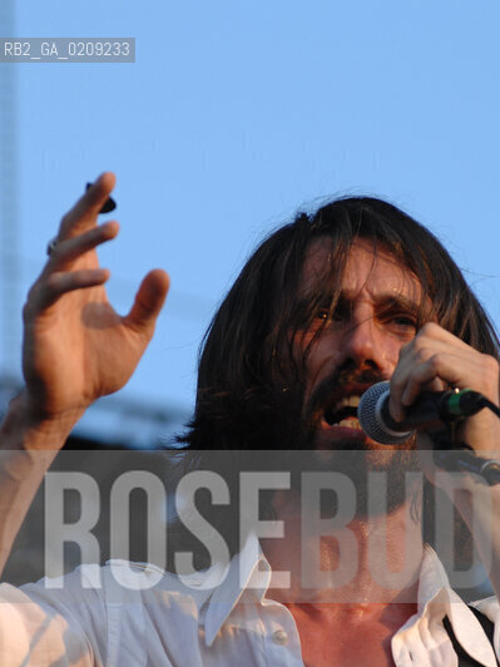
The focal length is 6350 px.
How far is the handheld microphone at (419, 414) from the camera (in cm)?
506.0
